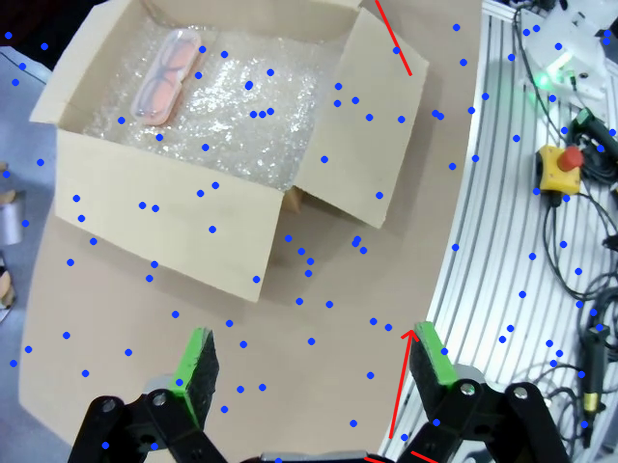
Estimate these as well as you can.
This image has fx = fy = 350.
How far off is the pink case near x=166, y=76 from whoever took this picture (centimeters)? 44.6cm
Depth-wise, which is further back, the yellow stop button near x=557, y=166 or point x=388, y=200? the yellow stop button near x=557, y=166
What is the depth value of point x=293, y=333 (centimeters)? 41.1cm
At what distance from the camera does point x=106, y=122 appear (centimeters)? 46.2cm
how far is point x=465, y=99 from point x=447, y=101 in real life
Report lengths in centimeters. 2.9cm
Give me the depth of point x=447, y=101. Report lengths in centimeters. 43.4cm
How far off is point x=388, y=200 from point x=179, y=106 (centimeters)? 32.1cm
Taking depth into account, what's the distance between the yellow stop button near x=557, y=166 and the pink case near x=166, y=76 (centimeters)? 65.1cm
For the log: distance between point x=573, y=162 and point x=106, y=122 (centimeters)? 75.0cm
